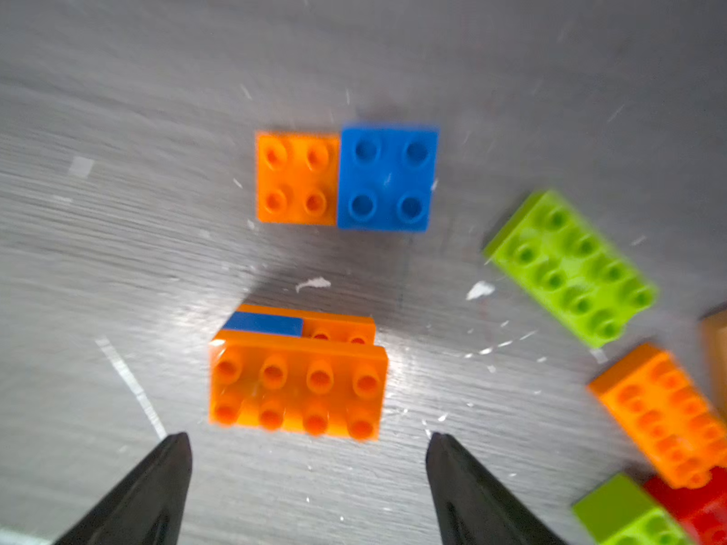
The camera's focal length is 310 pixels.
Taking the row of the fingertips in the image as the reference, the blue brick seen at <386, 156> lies above it.
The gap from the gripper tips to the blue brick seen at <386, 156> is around 88mm.
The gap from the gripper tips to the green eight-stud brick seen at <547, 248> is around 110mm.
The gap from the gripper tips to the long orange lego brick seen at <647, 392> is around 146mm.
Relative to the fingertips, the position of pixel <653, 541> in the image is lower.
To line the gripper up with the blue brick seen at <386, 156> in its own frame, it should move 21mm right and 76mm up.
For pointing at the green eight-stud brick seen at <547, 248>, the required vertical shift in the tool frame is up.
